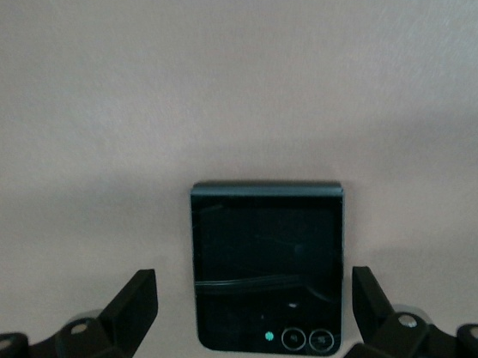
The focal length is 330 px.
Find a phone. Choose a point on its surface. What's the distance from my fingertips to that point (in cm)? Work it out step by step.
Where the fingertips would meet: pixel (254, 274), depth ≈ 16.4 cm
Phone: pixel (268, 238), depth ≈ 15.2 cm
Ahead = object depth − fingertip depth = 15.2 − 16.4 = -1.2 cm
Right of the fingertips ≈ 0.7 cm
Down from the fingertips ≈ -2.1 cm
Straight-line distance = √(ahead² + right² + down²) = √((-1.2)² + 0.7² + (-2.1)²) = 2.5 cm
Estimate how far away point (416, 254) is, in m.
0.162
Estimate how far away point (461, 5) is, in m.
0.150
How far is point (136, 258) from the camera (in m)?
0.175
